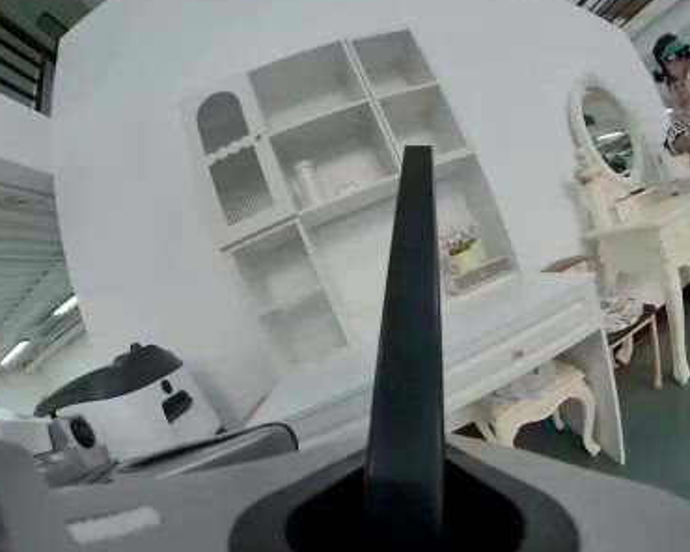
**Question:** camera to point (174, 422) distance pls
Reply in plain English.
**Answer:** The depth is 87.6 centimeters.

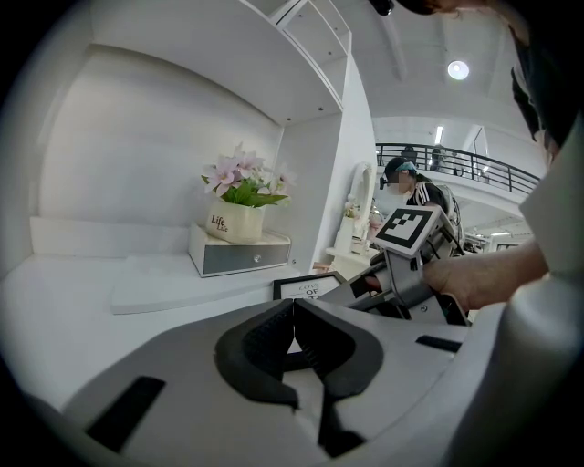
**Question:** camera to point (182, 134) distance pls
Reply in plain English.
**Answer:** The depth is 24.9 centimeters.

